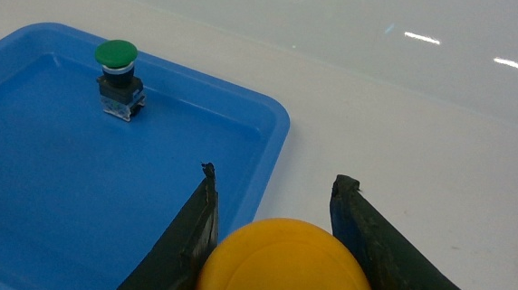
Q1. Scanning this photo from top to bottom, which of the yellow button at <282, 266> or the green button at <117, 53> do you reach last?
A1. The yellow button

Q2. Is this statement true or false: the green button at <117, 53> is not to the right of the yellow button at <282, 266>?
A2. True

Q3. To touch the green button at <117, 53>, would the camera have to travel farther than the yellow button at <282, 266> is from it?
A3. Yes

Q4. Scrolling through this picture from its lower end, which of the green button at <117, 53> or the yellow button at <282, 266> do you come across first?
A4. The yellow button

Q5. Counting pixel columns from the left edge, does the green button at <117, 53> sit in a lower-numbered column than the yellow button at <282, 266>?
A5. Yes

